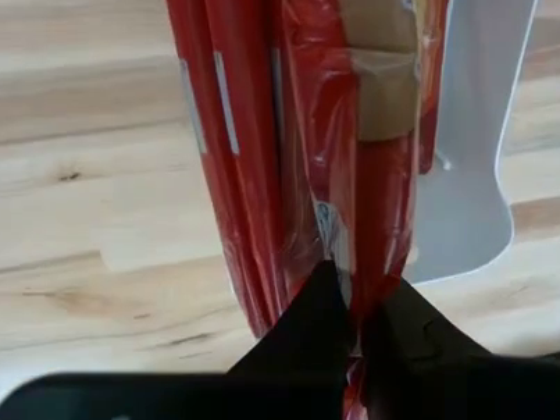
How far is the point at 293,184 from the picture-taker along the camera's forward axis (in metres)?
0.103

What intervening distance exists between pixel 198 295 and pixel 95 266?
68 millimetres

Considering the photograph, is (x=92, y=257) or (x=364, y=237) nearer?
(x=364, y=237)

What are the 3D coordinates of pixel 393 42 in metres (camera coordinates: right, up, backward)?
(0.018, 0.027, -0.072)

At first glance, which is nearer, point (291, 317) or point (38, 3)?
point (291, 317)

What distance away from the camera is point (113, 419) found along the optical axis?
1.38 inches

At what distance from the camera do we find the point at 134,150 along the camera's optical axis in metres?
0.235

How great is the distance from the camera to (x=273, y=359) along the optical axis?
6.2cm

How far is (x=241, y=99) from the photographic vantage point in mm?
100

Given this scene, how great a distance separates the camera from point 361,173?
3.07 inches

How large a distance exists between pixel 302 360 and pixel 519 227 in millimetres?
324

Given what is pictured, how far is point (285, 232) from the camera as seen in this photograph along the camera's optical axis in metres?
0.110

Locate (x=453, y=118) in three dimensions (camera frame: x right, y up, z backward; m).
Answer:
(0.093, 0.049, -0.240)

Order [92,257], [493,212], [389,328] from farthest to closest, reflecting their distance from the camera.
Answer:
[92,257] → [493,212] → [389,328]

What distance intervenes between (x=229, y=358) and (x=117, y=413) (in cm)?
32.9

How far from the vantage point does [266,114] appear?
0.100m

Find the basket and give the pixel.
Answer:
[477, 134]

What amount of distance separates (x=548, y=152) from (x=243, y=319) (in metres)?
0.238
